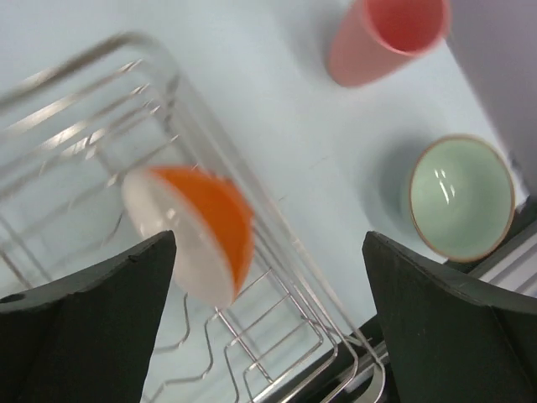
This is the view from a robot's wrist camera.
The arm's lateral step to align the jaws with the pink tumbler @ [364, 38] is 0.073m right.
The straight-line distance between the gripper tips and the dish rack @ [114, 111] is 0.246m.
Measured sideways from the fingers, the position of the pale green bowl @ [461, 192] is 0.204m right.
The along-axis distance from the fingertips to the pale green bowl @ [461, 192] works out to 0.147m.
